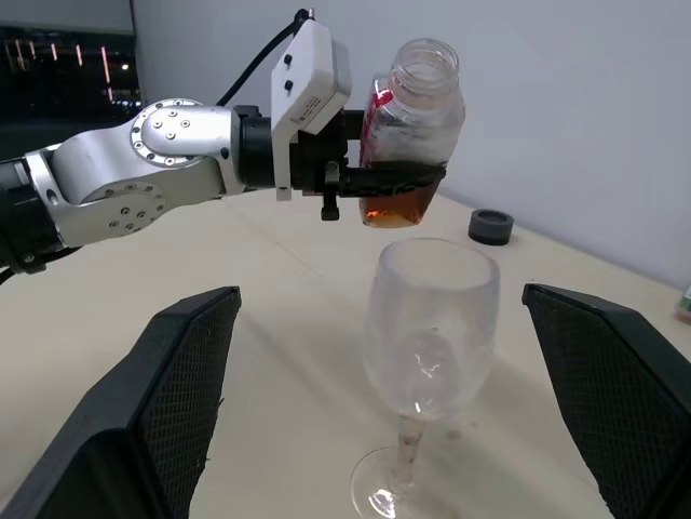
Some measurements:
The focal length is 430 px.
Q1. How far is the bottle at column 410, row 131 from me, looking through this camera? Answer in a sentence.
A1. The bottle at column 410, row 131 lies at roughly 25.1 centimeters from the camera.

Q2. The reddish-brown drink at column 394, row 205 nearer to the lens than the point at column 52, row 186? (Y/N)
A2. N.

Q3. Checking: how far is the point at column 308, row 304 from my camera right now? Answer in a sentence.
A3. The z-distance from the camera to the point at column 308, row 304 is 46.0 centimeters.

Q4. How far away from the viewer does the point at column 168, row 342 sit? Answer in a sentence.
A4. The camera is separated from the point at column 168, row 342 by 7.1 centimeters.

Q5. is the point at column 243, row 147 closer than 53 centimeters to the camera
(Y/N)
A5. Y.

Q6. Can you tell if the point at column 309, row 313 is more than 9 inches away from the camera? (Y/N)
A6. Y.

